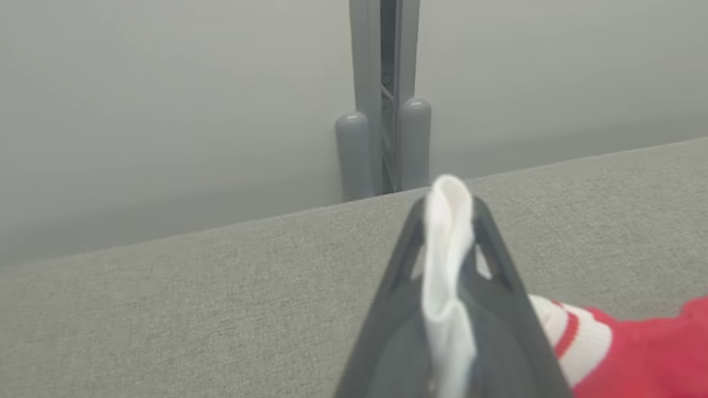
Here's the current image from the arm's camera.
distant one of the surface at (473, 9), the surface at (673, 326): the surface at (473, 9)
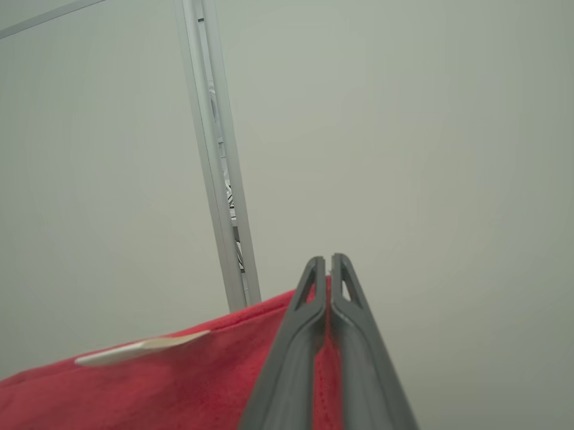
distant one of the surface at (459, 93), the surface at (270, 22): the surface at (270, 22)
